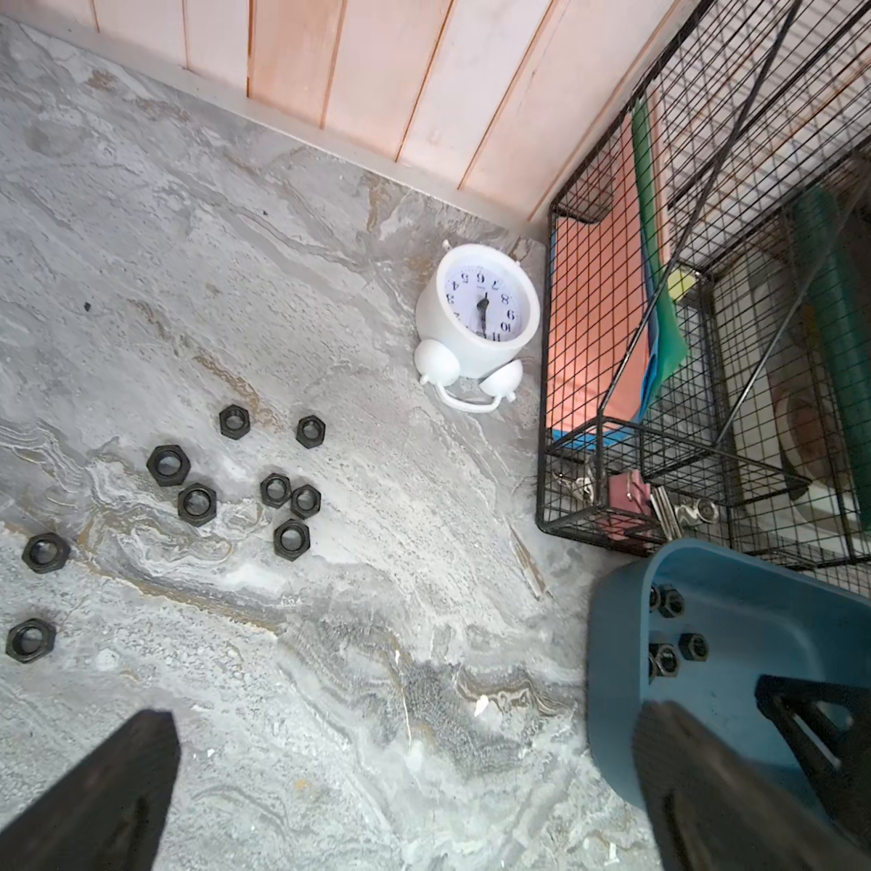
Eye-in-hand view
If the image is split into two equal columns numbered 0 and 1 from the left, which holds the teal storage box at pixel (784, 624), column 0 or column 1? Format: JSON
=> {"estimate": "column 1"}
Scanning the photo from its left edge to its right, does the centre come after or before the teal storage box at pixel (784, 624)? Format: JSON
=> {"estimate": "before"}
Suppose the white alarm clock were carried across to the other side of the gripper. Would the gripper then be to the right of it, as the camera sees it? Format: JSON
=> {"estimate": "yes"}
